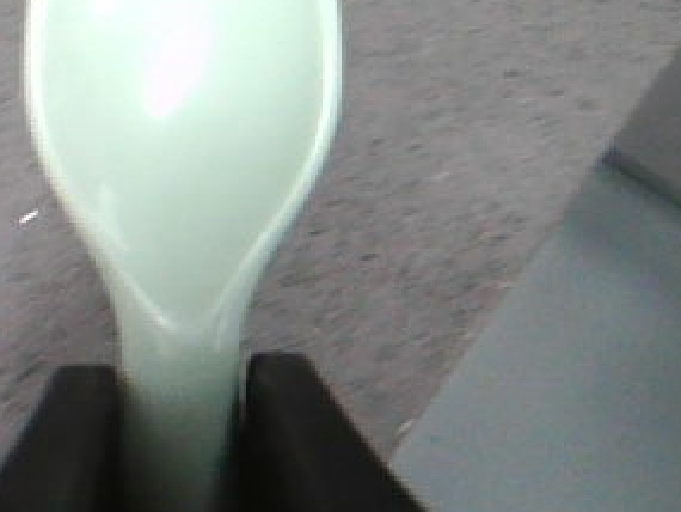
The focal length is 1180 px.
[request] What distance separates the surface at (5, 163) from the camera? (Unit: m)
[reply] 0.406 m
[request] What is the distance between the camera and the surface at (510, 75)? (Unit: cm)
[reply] 45.2 cm
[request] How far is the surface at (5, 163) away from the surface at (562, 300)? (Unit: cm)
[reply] 97.0 cm
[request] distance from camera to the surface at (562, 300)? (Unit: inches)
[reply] 51.5 in
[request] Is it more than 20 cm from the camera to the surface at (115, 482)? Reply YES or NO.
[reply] NO
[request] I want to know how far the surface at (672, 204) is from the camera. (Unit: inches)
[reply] 51.2 in
